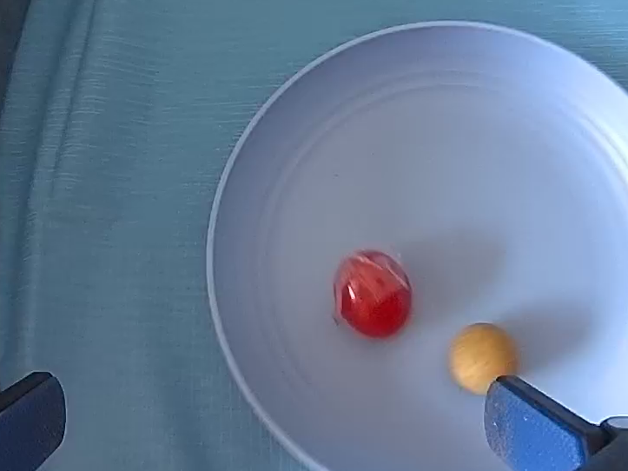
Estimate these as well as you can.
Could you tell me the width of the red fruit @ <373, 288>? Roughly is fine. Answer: 0.03 metres
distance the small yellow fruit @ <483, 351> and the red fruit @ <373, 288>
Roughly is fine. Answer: 0.05 metres
